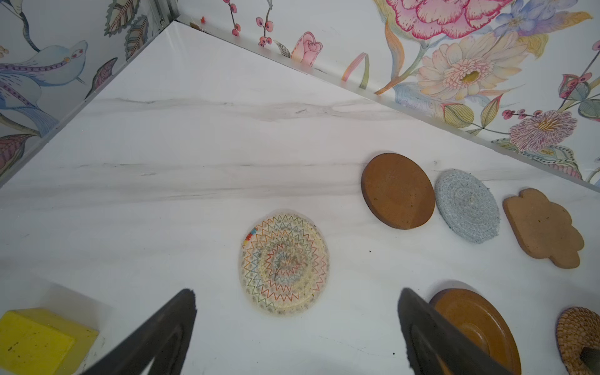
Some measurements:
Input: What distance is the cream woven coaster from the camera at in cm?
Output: 24.0
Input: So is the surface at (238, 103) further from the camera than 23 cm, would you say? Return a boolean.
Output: True
